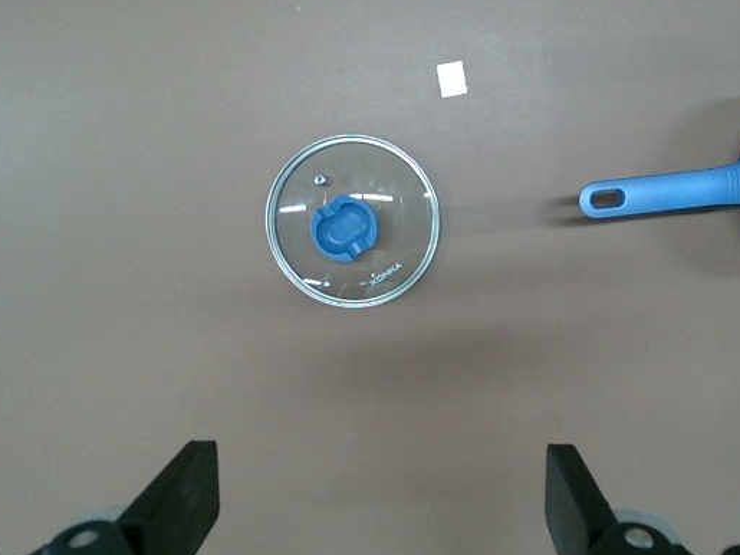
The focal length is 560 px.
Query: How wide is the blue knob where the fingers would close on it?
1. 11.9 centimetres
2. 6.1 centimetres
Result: 2
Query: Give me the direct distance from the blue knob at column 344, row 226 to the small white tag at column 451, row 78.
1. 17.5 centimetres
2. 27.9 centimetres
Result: 1
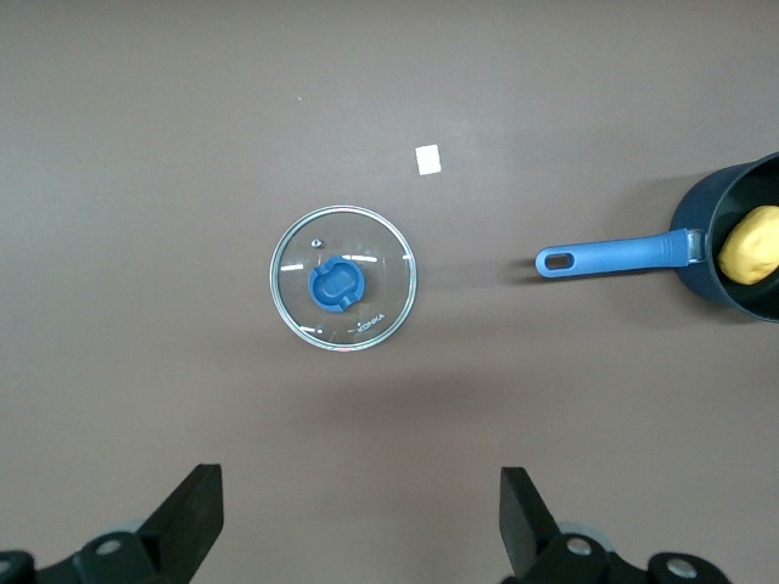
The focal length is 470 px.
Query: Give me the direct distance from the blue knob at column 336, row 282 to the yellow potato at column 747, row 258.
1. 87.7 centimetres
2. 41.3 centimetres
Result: 2
